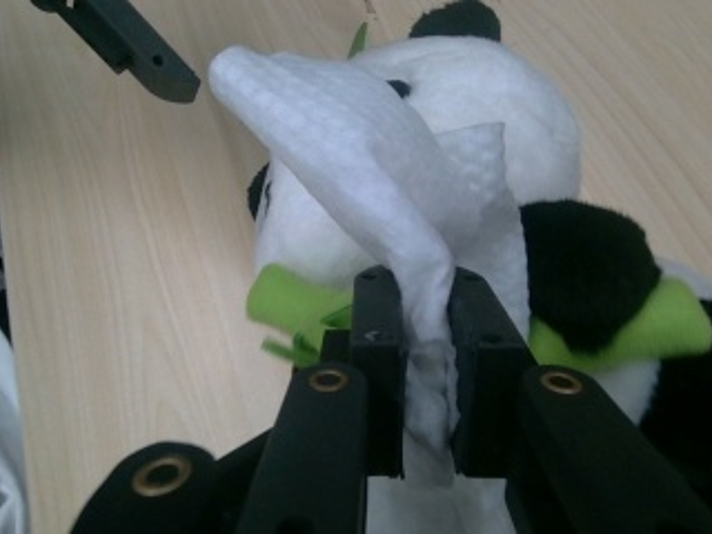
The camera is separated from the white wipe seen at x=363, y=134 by 95 millimeters.
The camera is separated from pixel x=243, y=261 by 263 millimeters.
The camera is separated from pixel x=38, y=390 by 243 millimeters.
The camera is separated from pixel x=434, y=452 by 86 millimeters.
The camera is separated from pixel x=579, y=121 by 281 millimeters.
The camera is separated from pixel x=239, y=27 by 336 millimeters.
